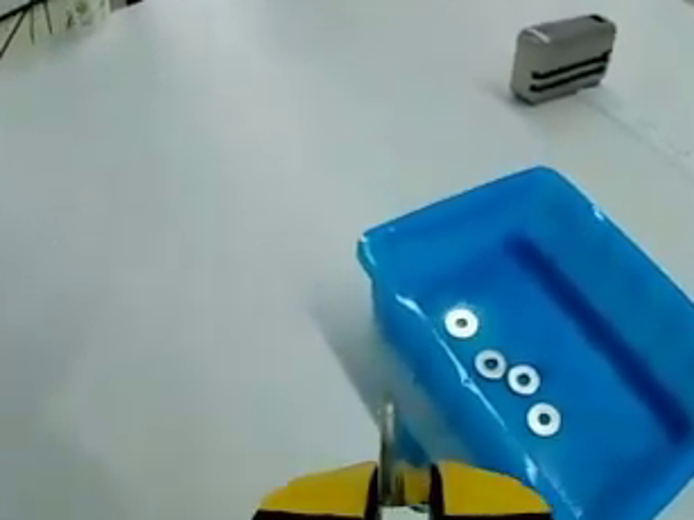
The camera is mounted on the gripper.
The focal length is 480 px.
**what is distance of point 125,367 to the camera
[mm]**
Approximately 228 mm.

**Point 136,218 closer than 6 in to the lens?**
no

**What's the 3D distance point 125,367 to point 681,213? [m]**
Roughly 0.373 m in a straight line.

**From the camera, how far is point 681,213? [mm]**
Close to 284 mm.

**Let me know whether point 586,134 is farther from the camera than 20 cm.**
yes

